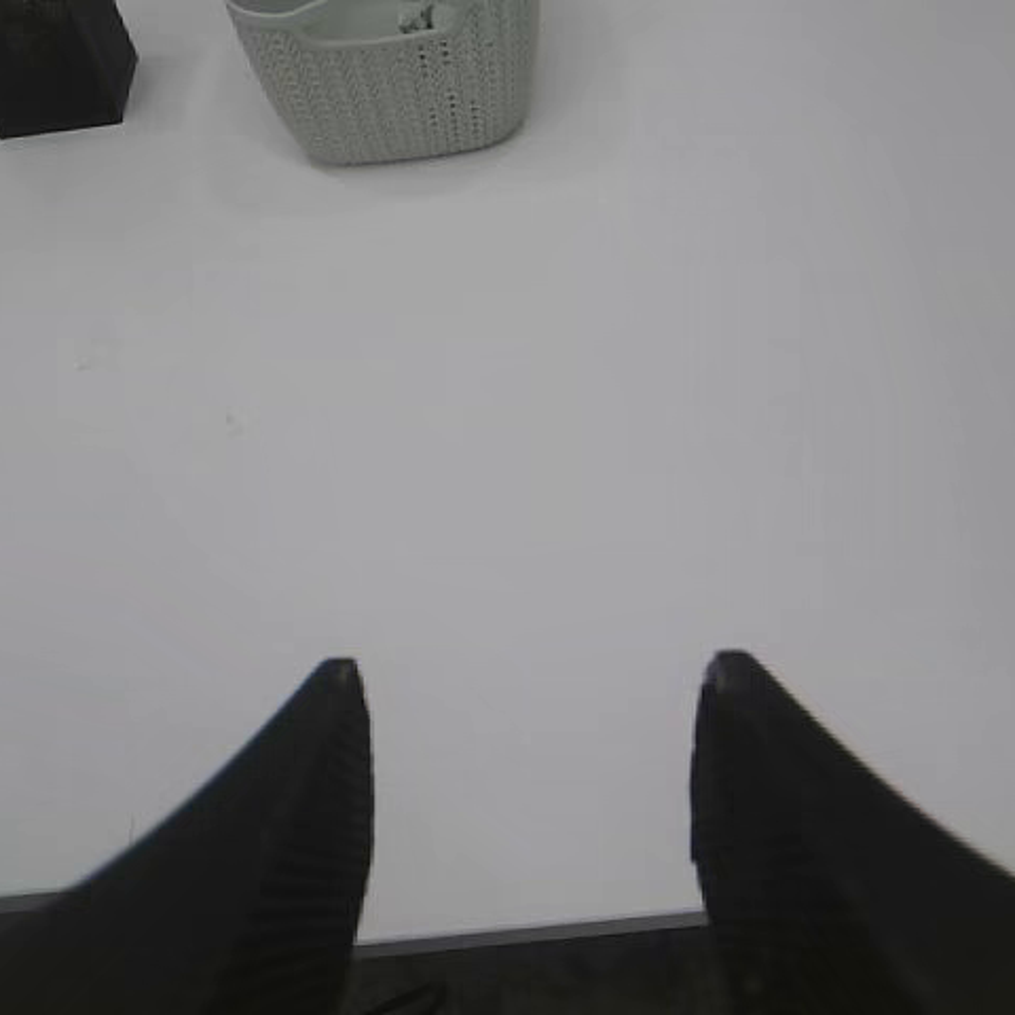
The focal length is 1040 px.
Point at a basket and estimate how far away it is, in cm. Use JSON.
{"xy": [364, 94], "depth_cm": 50.5}
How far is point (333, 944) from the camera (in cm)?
10.1
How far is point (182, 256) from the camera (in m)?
0.520
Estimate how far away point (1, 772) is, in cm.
36.1
